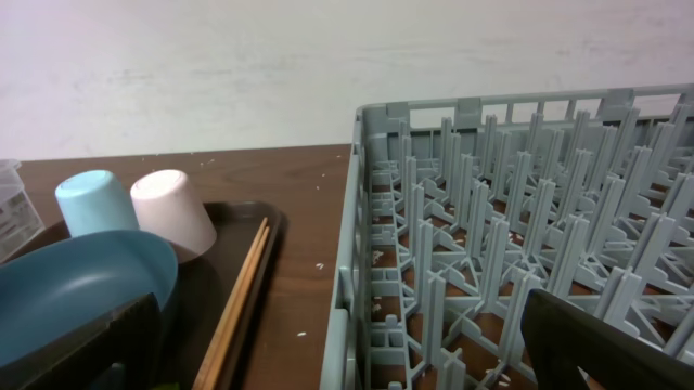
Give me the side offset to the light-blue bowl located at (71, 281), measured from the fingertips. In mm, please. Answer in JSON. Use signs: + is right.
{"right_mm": -277}
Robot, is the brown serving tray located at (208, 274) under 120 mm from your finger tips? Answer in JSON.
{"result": false}
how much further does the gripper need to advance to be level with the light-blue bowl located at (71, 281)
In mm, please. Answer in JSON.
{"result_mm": 209}
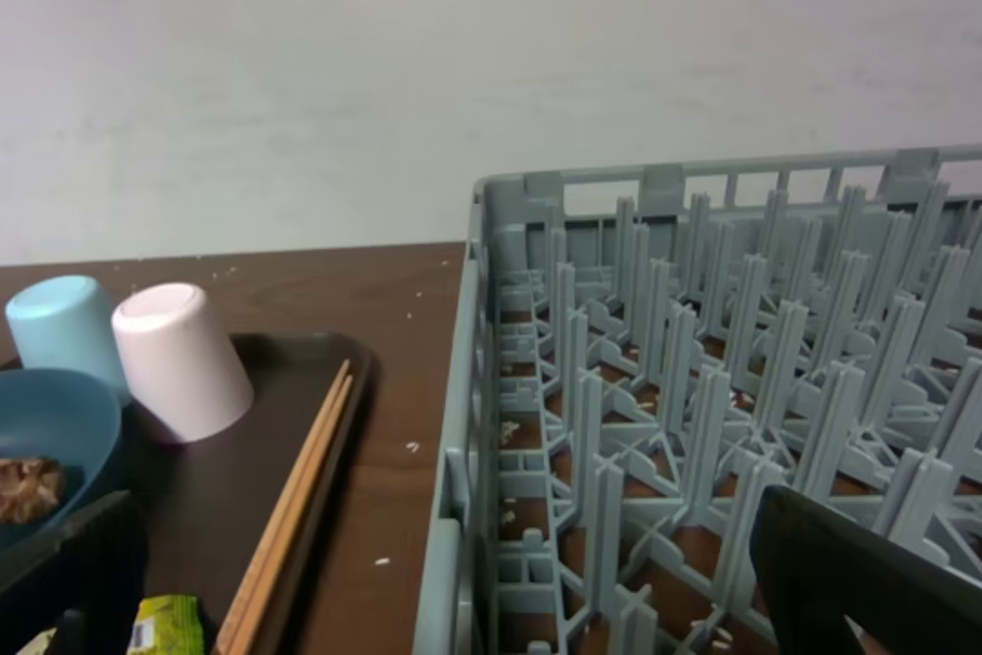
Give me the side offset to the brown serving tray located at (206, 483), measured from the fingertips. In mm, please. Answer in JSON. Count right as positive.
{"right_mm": -145}
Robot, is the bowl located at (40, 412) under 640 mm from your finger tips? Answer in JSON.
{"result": true}
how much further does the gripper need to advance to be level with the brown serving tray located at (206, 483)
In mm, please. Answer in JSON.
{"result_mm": 200}
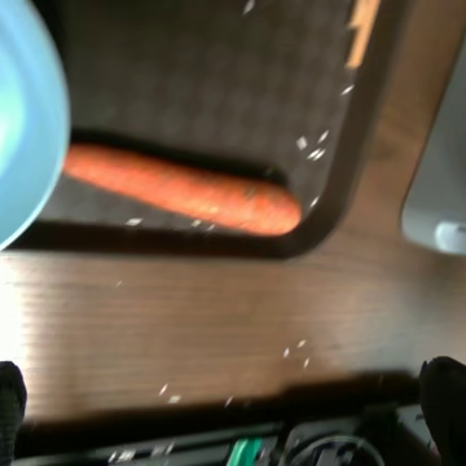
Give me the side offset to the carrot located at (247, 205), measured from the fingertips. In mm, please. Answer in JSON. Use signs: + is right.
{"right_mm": 13}
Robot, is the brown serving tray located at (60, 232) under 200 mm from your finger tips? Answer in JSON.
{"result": true}
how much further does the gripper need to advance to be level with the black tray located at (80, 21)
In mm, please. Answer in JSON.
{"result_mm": 131}
